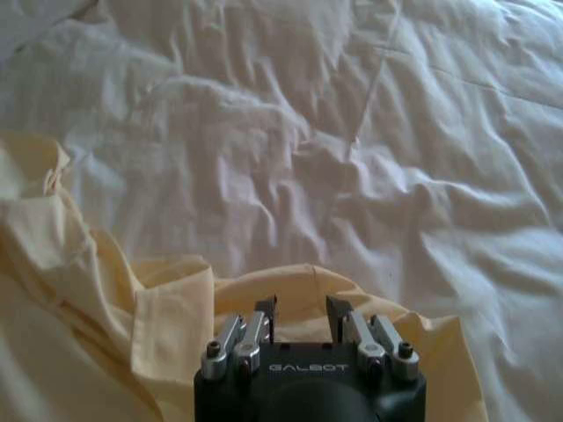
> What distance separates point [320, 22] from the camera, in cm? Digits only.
60.9
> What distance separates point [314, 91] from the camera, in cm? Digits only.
51.0
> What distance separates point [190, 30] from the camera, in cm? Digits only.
59.7
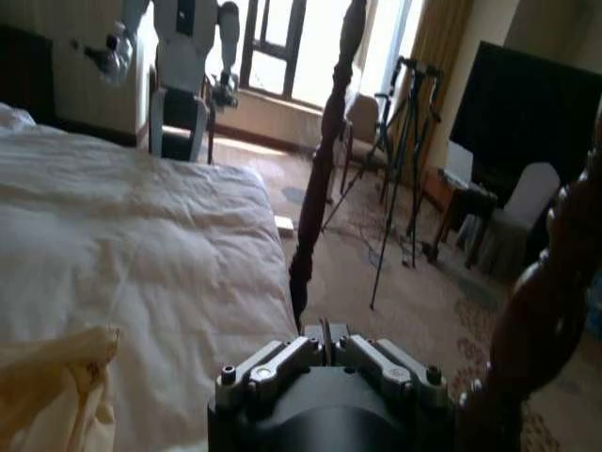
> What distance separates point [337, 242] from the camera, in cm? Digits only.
270.9
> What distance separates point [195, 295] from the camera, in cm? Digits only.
76.7
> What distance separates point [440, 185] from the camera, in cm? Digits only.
310.5
